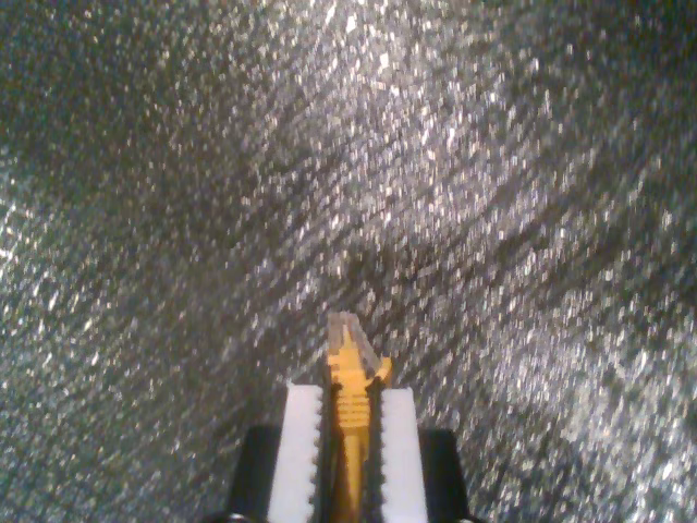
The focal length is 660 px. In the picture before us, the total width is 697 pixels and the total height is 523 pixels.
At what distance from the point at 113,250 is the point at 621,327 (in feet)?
0.619

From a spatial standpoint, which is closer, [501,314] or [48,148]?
[501,314]

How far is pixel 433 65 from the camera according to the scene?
0.246 metres

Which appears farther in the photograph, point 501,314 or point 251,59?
point 251,59

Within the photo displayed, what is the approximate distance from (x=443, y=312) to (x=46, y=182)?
0.541 feet

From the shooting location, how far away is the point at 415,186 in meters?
0.243

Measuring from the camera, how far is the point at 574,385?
0.744 feet

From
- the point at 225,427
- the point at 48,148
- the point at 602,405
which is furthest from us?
the point at 48,148

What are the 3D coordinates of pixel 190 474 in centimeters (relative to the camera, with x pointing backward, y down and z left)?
(-24.5, 7.9, 6.1)

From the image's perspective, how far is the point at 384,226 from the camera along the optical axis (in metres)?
0.243

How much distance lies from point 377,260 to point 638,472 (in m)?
0.112

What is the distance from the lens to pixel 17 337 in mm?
262

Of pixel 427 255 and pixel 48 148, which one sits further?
pixel 48 148

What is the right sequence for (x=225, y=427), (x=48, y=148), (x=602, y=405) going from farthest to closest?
(x=48, y=148) > (x=225, y=427) > (x=602, y=405)

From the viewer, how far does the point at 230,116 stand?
0.841 ft

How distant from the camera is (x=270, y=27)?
0.257 meters

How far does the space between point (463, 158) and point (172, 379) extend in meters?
0.136

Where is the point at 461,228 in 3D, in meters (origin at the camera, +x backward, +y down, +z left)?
(-0.238, -0.011, -0.038)

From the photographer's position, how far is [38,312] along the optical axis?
261 millimetres

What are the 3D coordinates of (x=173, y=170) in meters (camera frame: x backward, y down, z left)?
(-0.258, -0.034, 0.071)

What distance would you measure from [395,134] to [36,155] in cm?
14.5

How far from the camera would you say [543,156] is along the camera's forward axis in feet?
0.775

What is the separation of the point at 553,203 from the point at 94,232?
174mm
